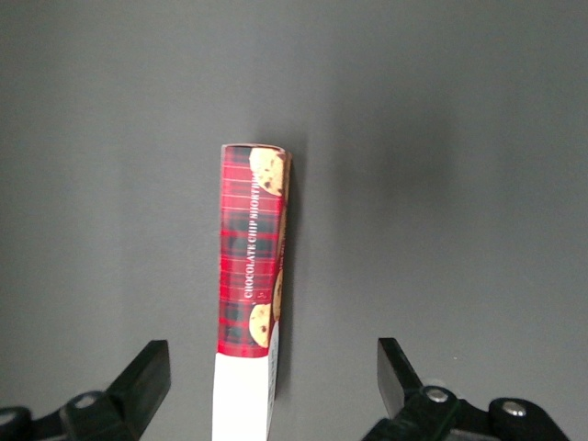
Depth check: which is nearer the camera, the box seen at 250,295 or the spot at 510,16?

the box seen at 250,295

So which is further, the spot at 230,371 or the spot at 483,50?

the spot at 483,50

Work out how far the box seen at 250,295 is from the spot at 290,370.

142 mm

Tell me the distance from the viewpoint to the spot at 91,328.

334 mm

